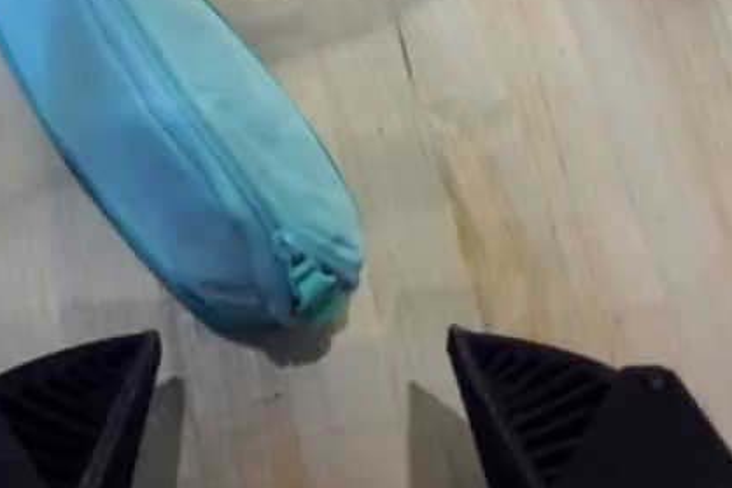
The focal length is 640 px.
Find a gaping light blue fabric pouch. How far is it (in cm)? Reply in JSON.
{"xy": [181, 135], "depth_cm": 19.8}
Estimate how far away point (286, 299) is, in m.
0.21
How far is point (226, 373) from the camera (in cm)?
26.7
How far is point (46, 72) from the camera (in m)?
0.22
